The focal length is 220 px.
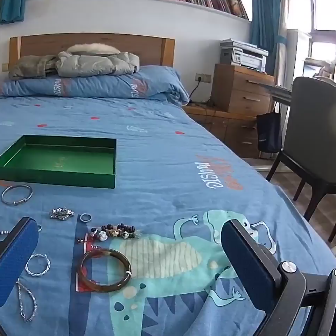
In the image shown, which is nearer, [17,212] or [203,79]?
[17,212]

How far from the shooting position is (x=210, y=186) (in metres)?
0.52

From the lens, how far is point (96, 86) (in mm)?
1345

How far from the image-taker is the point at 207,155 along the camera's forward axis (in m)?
0.71

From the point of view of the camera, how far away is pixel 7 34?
134.1cm

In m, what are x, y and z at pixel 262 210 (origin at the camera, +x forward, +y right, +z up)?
(0.458, 0.220, -0.099)

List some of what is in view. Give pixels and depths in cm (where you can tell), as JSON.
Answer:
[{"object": "bead bracelet", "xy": [118, 231]}, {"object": "green tray", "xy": [55, 178], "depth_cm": 41.4}, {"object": "silver bangle", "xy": [16, 194]}, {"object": "grey chair", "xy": [314, 134], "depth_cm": 85.8}, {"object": "small charm", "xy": [62, 213], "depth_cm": 34.2}, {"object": "silver chain", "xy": [27, 297]}]

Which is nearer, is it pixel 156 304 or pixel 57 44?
pixel 156 304

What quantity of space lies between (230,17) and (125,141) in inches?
78.79

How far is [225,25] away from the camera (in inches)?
71.90

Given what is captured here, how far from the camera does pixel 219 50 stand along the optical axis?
6.373 feet

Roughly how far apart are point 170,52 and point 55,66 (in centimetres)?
104.2

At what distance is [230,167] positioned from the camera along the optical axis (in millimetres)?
667

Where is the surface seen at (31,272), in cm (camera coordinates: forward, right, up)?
(23.5, -18.5, -15.3)

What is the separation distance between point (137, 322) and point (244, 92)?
1.93 meters

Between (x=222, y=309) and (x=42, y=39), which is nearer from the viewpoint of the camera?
(x=222, y=309)

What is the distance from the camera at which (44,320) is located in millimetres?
181

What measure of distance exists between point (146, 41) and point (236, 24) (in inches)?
40.07
